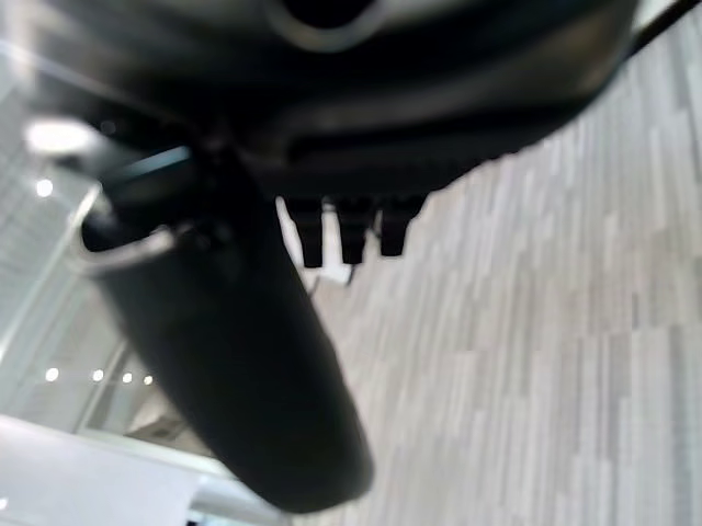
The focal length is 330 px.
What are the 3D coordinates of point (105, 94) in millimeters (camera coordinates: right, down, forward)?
(-35, -26, 48)

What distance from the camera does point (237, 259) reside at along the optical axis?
0.060 metres

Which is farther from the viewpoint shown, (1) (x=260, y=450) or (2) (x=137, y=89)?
(1) (x=260, y=450)

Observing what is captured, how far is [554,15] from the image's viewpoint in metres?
0.040

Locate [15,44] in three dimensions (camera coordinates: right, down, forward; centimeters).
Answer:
(-4.3, -3.0, 4.1)

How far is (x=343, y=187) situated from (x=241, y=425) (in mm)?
59

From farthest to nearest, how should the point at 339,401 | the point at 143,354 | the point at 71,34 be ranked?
the point at 339,401, the point at 143,354, the point at 71,34

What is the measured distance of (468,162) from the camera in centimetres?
6.1

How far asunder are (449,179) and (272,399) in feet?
0.204

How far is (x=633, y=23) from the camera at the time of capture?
1.93 inches

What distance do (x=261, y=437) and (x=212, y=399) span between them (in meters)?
0.018

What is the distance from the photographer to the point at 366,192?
0.233 ft

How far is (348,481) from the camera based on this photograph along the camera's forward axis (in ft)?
0.311

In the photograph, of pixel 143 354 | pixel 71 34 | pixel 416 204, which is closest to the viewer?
pixel 71 34

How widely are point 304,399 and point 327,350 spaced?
1.3cm

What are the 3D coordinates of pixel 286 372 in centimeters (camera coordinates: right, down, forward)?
(-1.4, 2.2, 7.4)

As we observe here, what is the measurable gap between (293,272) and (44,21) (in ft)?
0.169

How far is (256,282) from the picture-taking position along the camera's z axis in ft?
0.208

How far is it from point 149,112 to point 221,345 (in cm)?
4.2

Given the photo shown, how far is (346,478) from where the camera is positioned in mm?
94

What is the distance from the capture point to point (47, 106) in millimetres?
49

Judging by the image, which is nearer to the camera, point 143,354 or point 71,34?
point 71,34
